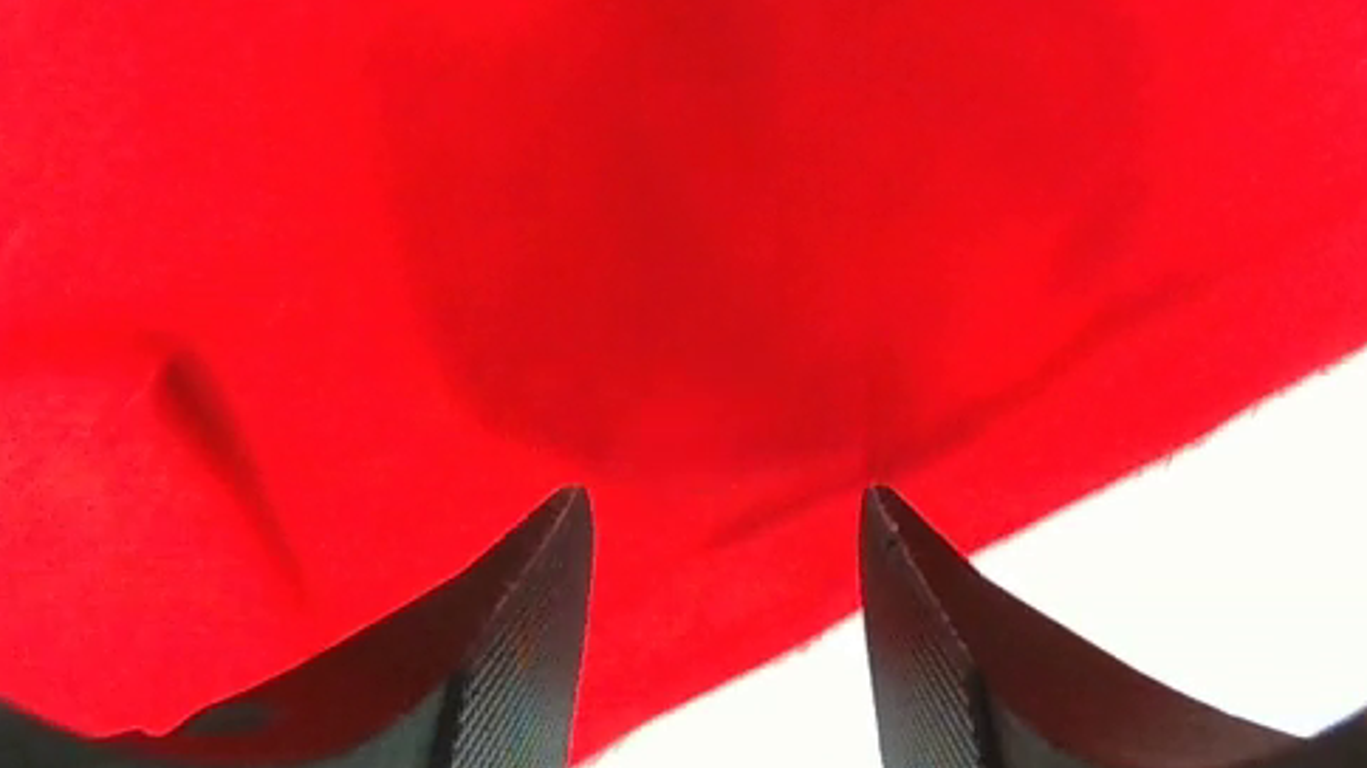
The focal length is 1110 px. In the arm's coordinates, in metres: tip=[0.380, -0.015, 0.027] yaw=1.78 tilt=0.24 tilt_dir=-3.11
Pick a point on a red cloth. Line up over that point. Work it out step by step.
Red cloth: at (402, 105)
Going straight down, the gripper lands at: (719, 440)
Offset right in the picture ≈ -0.036 m
Offset up in the picture ≈ 0.053 m
Picture right, in the arm's axes = (cos(yaw), sin(yaw)) = (cos(1.78), sin(1.78)) = (-0.208, 0.978)
Picture up, in the arm's axes = (-sin(yaw), cos(yaw)) = (-0.978, -0.208)
Move = offset right × picture right + offset up × picture up = -0.036 × (-0.208, 0.978) + 0.053 × (-0.978, -0.208) = (-0.044, -0.046) m
New position = tip + move = (0.380, -0.015) + (-0.044, -0.046) = (0.336, -0.061) m
Distance to move = √((-0.044)² + (-0.046)²) = 0.064 m
Lined up to begin with (within 0.02 m)? 0.064 ≥ 0.02, so no
